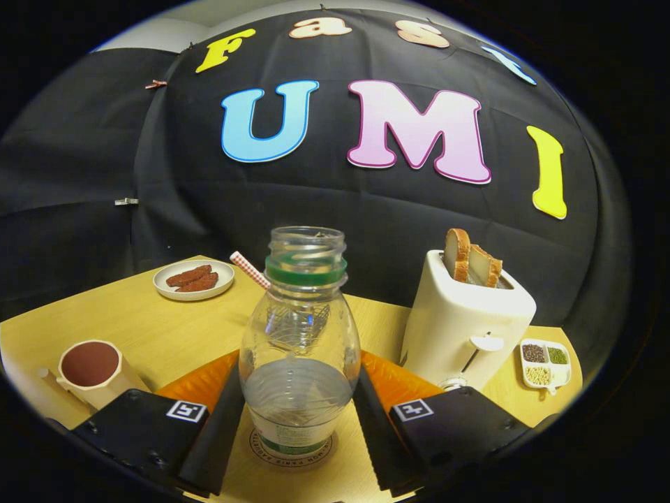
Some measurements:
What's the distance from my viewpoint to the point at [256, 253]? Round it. Its depth is about 62 cm.
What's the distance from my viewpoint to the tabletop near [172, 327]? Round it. Its depth is about 29 cm.
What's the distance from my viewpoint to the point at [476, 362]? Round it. Its depth is about 17 cm.
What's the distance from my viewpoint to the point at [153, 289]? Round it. Its depth is about 40 cm.
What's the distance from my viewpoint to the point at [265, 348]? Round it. Its depth is about 9 cm.
